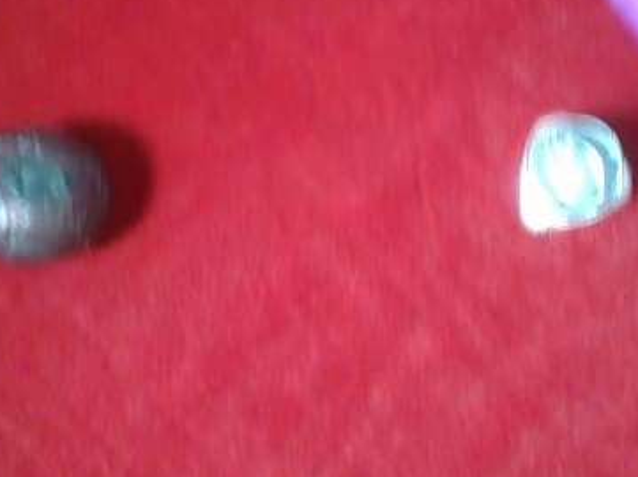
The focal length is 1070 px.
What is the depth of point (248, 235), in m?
0.453
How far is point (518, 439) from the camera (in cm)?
43.3
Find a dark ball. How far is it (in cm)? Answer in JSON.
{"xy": [32, 189], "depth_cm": 41.2}
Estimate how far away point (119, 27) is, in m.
0.466
